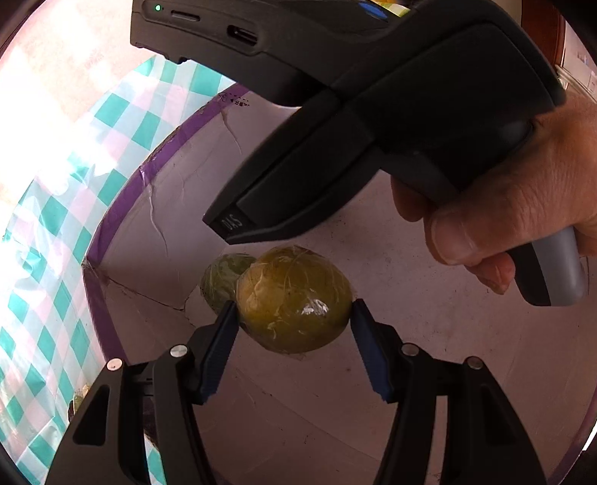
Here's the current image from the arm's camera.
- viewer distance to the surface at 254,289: 10.6 cm
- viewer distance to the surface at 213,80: 21.2 cm
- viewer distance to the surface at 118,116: 27.8 cm
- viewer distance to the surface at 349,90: 3.3 cm
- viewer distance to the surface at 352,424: 13.2 cm
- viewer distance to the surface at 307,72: 3.5 cm
